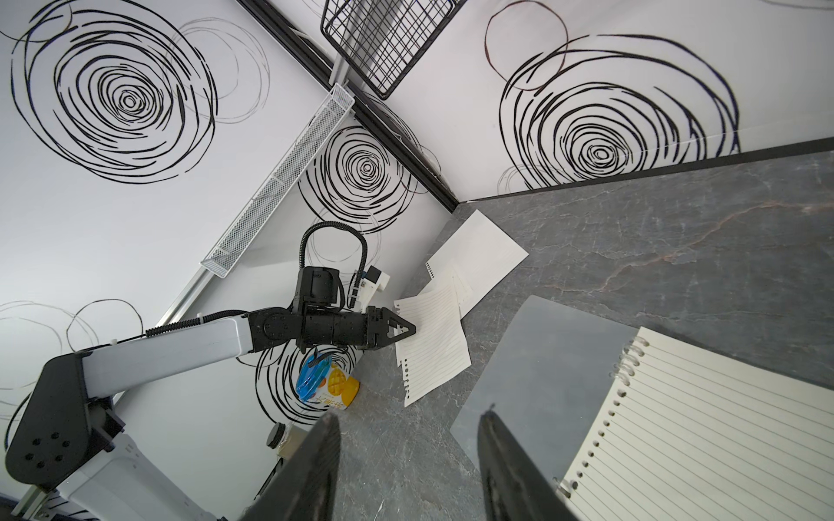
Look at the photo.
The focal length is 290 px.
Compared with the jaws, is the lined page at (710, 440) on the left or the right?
Right, judging by the image.
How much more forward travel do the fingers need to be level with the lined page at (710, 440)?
Looks like 7.3 cm.
